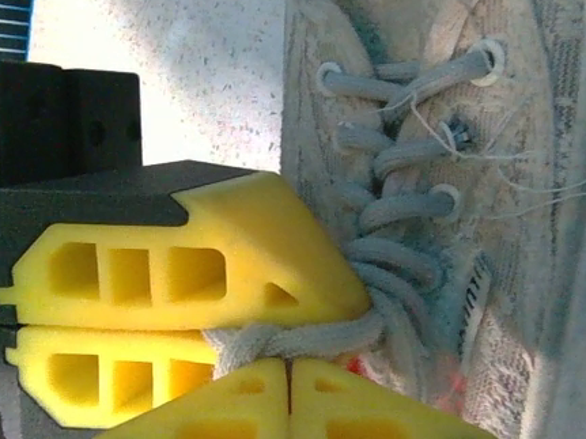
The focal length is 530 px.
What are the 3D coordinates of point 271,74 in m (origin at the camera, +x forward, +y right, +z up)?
(0.229, -0.010, 0.064)

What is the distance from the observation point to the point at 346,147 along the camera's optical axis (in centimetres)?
12.0

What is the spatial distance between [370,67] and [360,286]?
0.05 meters

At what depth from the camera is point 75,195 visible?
94mm

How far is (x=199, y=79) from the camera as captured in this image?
28.1 centimetres

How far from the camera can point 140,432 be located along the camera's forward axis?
6.7 cm

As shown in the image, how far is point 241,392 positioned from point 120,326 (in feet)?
0.10

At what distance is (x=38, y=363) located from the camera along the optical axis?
0.10 metres

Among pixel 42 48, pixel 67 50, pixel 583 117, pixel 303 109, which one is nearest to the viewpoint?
pixel 583 117

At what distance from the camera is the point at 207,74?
27.4cm

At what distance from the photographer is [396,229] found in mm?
113

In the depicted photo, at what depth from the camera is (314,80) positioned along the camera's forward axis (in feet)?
0.44

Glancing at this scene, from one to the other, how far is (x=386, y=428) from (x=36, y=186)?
75 mm

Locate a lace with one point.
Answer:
(295,335)

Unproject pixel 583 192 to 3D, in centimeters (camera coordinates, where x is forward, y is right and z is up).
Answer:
(9.3, 5.1, 0.5)

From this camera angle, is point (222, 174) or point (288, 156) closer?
point (222, 174)

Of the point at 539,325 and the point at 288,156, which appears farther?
the point at 288,156
